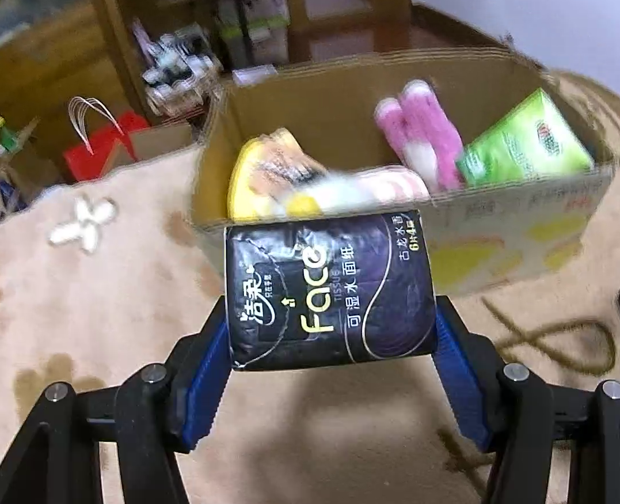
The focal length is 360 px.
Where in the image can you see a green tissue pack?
(527, 149)

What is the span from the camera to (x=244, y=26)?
1.01 meters

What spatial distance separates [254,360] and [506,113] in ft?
0.83

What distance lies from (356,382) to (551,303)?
14.3 centimetres

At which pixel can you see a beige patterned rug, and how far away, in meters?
[52, 296], 0.276 meters

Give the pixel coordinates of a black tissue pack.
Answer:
(331,293)

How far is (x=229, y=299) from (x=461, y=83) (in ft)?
0.78

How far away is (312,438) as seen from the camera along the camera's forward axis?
18.7cm

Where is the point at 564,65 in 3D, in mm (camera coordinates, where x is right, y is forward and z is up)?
(980, 968, 692)

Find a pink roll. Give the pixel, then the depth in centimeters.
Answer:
(423,129), 21.5 centimeters

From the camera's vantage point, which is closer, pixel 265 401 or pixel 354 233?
pixel 354 233

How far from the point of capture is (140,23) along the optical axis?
105.9 centimetres

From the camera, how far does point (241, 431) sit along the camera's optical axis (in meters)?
0.19

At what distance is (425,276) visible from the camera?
0.10 m

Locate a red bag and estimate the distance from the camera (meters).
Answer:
[101,149], 0.721 meters

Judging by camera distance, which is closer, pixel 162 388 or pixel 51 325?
pixel 162 388

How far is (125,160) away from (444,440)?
2.820 feet

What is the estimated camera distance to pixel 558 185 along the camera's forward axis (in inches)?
5.24

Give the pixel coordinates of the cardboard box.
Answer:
(512, 209)

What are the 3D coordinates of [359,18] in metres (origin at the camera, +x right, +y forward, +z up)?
(0.267, 1.698, 1.324)

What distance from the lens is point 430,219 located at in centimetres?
14.5

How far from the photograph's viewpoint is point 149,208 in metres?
0.32

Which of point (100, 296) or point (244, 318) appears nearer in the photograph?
point (244, 318)
